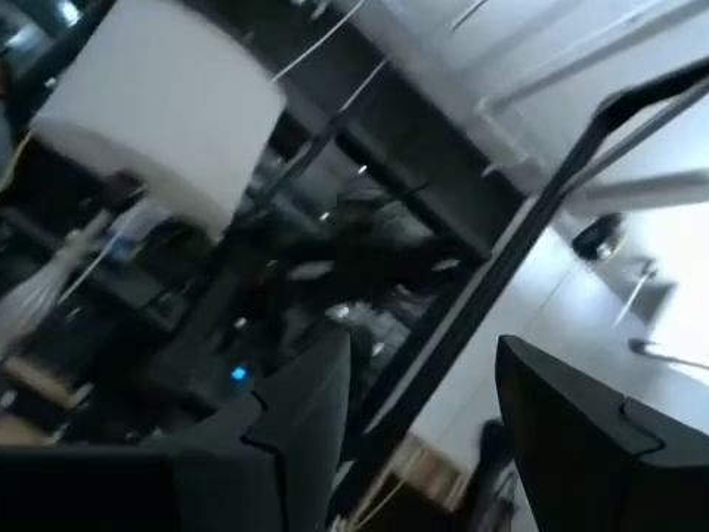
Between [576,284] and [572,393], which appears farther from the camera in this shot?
[576,284]

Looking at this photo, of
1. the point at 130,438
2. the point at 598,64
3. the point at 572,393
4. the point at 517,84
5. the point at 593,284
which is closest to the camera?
the point at 572,393

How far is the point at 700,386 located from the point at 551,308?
48.22 inches

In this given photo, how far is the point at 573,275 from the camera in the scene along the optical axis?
3.822 meters

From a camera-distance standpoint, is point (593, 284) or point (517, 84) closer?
point (517, 84)

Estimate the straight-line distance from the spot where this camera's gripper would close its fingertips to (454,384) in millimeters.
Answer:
3861

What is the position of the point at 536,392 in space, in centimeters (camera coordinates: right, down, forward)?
(3.2, 2.2, 8.2)

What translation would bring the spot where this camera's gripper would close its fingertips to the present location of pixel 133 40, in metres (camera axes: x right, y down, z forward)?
(-0.269, -0.280, 0.453)

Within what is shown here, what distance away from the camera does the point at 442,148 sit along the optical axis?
3.707 metres

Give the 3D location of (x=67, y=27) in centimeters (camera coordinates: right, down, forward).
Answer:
(-165.5, -137.7, 282.9)

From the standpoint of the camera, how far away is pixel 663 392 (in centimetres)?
349.7

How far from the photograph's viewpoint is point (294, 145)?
352.3cm

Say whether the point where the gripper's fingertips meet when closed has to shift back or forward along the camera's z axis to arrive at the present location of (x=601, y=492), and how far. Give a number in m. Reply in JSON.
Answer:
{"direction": "back", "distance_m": 0.046}

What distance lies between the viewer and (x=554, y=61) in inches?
110.85

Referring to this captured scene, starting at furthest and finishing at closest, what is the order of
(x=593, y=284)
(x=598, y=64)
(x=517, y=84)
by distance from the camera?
(x=593, y=284) → (x=517, y=84) → (x=598, y=64)

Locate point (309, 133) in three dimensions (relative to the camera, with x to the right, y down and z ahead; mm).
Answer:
(-321, -956, 3492)

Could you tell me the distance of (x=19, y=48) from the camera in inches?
109.00

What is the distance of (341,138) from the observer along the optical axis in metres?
3.553

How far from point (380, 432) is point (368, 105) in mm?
3141

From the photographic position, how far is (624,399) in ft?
0.236

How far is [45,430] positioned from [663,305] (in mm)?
4244

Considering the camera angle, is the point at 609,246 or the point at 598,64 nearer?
the point at 598,64

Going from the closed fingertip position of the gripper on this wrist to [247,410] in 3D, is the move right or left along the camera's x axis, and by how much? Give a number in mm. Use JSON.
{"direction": "left", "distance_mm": 31}

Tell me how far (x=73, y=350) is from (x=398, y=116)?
3.024 meters

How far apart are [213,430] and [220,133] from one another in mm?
587

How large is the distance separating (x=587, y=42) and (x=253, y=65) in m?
2.617

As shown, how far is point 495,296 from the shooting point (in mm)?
810
